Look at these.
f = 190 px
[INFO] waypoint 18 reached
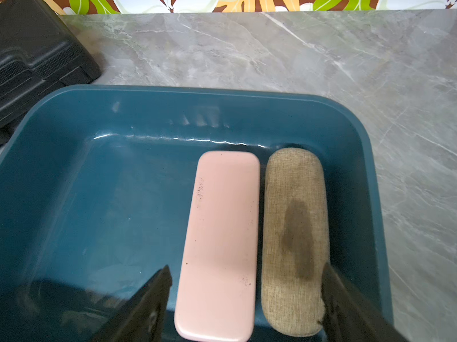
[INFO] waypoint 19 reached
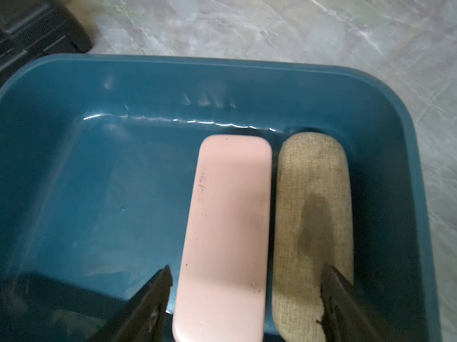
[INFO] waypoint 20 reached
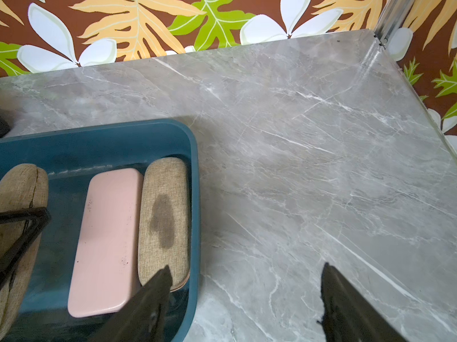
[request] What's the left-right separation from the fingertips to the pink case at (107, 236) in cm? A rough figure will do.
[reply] Left: 17 cm.
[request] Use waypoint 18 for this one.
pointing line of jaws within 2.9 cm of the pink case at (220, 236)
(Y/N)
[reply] N.
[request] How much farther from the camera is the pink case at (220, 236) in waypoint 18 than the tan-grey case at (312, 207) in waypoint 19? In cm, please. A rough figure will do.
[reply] 3 cm.
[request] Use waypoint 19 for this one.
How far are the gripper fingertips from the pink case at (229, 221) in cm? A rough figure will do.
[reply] 7 cm.
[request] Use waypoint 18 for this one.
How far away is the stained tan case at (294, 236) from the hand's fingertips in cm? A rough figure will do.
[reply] 9 cm.
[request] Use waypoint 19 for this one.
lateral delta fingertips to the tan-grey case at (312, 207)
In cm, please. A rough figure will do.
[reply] Right: 6 cm.
